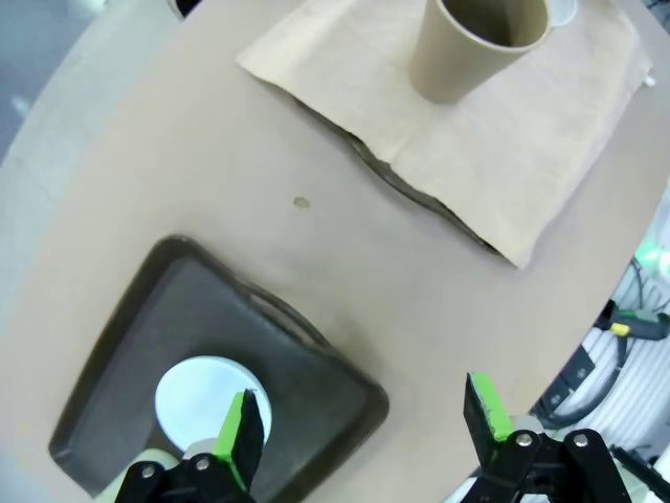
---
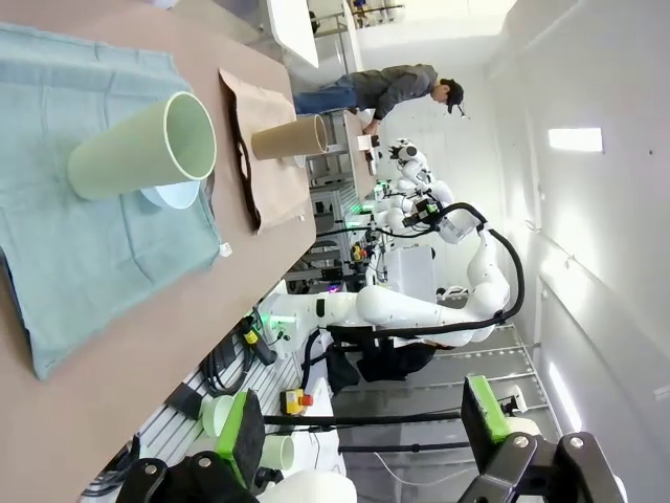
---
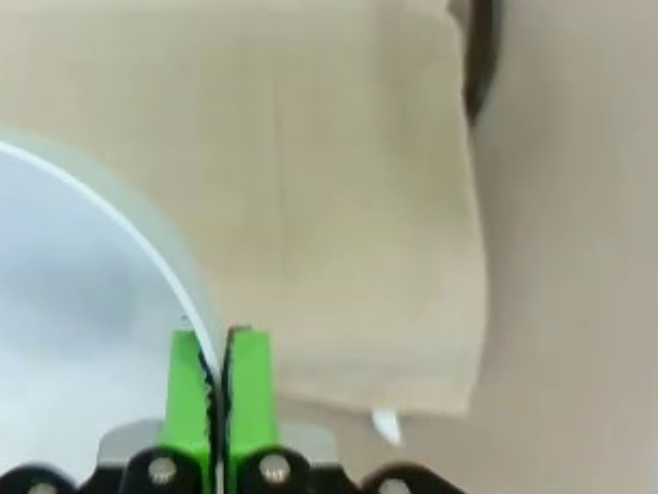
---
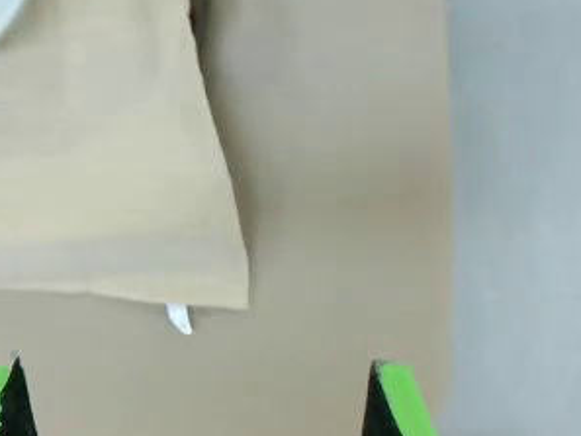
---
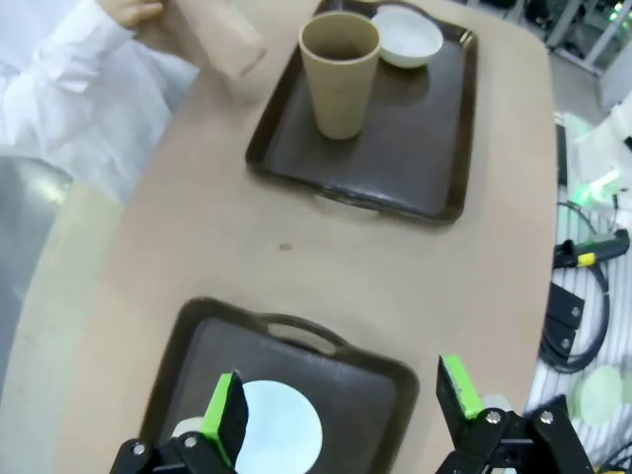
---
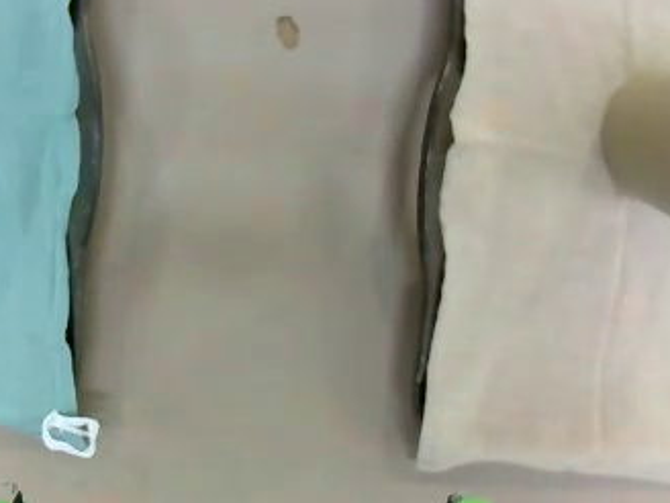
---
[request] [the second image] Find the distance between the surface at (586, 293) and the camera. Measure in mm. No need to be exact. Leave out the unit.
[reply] 2937
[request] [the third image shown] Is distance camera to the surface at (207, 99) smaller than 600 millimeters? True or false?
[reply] true
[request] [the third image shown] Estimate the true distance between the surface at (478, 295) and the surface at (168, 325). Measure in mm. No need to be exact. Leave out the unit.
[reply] 189
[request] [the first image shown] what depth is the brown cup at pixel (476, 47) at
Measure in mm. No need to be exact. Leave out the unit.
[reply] 207
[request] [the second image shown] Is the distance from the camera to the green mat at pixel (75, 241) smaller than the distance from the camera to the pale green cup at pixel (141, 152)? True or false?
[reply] false
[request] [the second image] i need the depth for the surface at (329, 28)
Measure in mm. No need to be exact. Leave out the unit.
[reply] 3443
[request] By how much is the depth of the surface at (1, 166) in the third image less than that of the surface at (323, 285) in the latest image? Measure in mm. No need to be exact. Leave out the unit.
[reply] 229
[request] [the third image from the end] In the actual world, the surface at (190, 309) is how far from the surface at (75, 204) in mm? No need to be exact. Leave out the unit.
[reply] 91
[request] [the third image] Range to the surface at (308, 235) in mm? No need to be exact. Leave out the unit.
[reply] 333
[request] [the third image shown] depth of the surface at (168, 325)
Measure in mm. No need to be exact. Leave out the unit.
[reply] 165
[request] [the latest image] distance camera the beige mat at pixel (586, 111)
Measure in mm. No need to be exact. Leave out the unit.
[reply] 356
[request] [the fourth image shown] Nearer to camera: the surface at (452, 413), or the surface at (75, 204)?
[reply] surface at (75, 204)
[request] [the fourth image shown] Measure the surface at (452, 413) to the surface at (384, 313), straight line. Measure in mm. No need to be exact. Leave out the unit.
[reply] 1159
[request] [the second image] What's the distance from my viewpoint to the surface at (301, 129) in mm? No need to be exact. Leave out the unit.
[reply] 784
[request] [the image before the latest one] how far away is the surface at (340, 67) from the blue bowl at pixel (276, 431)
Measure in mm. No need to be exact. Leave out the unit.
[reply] 369
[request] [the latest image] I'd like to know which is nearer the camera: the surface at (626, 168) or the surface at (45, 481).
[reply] surface at (626, 168)
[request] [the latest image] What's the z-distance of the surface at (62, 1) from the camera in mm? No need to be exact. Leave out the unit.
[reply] 311
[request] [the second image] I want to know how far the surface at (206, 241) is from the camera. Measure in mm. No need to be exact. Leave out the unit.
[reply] 593
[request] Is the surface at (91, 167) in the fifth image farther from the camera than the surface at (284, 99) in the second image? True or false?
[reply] false
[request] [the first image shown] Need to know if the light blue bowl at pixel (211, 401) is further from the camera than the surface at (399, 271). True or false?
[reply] false
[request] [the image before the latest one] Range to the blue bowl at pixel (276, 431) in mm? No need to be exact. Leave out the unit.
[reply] 329
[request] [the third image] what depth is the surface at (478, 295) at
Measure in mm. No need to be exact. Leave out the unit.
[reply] 327
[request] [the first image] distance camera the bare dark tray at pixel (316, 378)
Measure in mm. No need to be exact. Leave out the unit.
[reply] 380
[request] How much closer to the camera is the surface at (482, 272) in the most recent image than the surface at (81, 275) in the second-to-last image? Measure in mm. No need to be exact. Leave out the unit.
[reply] 1001
